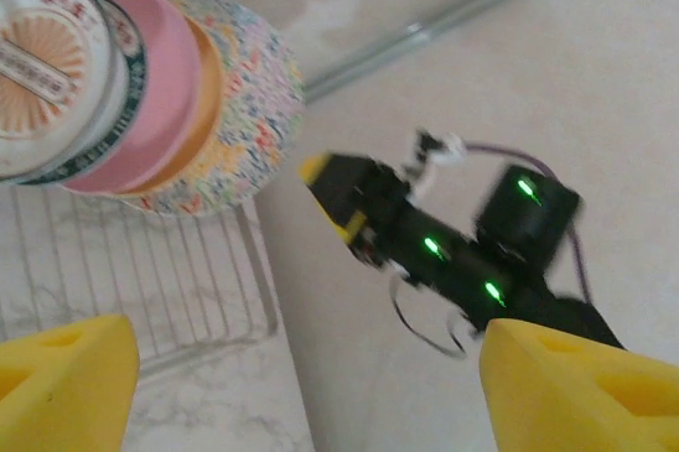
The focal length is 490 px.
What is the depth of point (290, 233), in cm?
85.9
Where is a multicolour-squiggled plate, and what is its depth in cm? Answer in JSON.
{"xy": [240, 156], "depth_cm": 51.7}
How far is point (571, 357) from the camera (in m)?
0.074
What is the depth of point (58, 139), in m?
0.372
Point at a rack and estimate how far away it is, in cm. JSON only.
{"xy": [24, 259], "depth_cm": 43.7}
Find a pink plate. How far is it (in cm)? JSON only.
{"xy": [159, 131], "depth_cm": 43.2}
